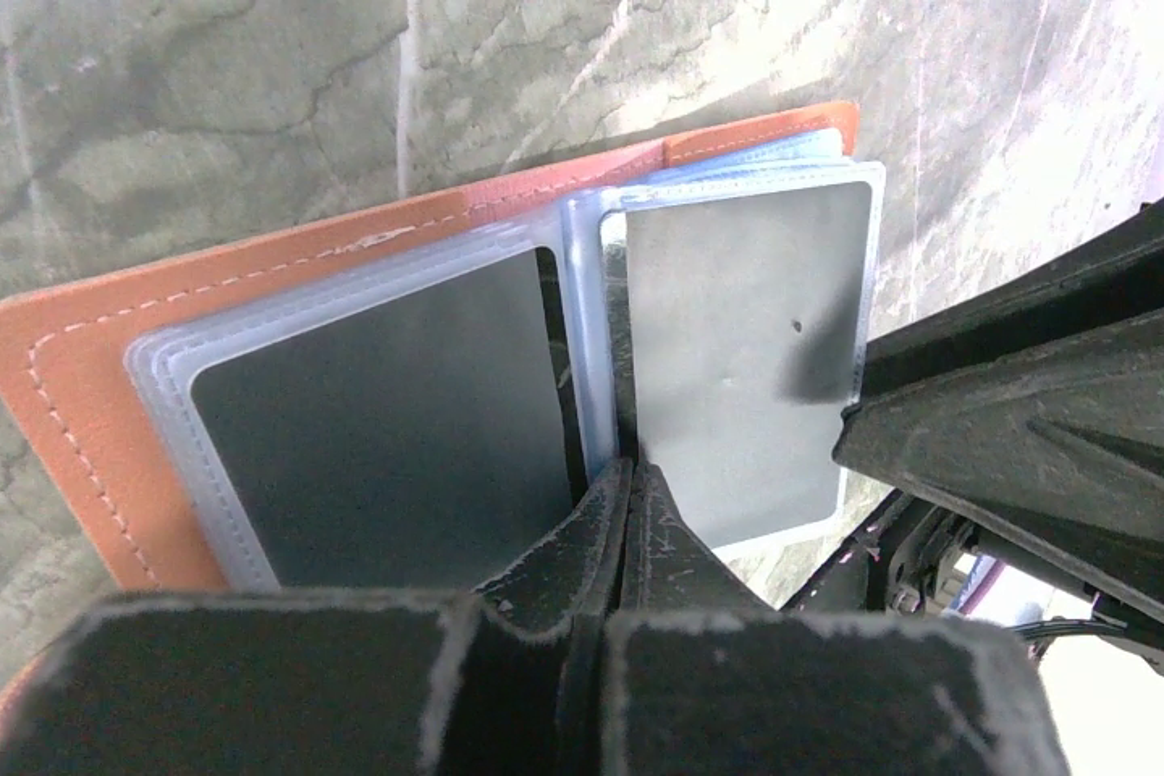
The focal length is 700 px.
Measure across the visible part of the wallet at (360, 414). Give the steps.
True size ≈ 13.4 cm
Endpoints: (56, 482), (868, 302)
Apparent size = √((868 − 56)² + (482 − 302)²) = 832 px
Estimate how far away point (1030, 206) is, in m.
0.293
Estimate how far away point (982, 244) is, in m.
0.268
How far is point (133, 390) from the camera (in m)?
0.084
